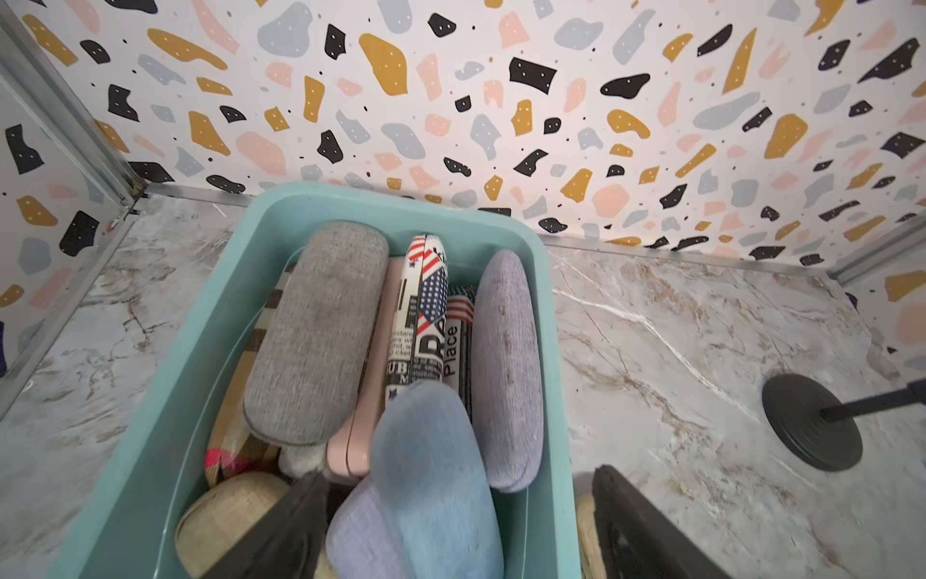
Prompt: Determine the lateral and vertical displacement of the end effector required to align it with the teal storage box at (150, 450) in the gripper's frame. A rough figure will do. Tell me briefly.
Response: Shift 15 centimeters to the left and 5 centimeters down.

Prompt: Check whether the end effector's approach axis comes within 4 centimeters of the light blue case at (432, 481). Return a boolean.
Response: false

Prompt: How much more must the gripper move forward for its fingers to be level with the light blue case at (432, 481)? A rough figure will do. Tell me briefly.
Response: Roughly 4 centimeters ahead of the tips.

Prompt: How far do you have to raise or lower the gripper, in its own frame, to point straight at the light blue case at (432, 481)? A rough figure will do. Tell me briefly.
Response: It's 6 centimeters down in the gripper's frame.

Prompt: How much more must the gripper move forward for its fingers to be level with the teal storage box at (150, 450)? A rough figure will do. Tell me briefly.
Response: Looks like 5 centimeters.

